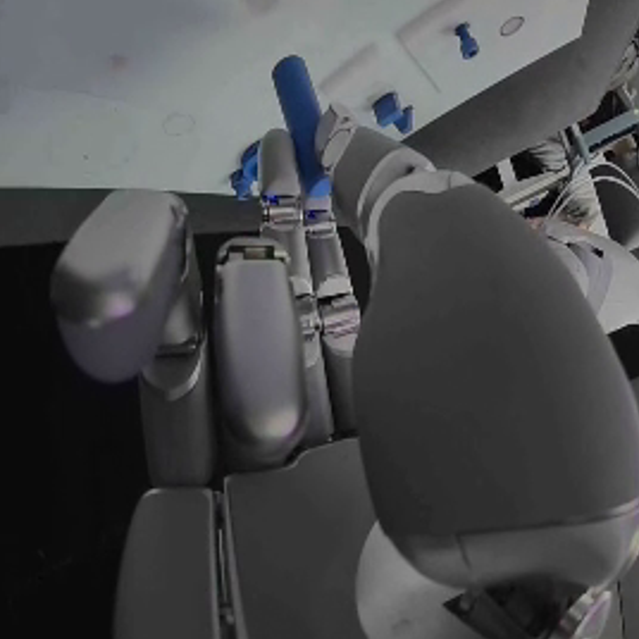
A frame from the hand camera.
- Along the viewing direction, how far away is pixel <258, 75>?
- 0.181 metres
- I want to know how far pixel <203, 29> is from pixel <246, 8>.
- 0.025 metres
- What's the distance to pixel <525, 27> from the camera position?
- 0.180 metres
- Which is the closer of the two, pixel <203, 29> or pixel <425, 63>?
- Pixel <203, 29>
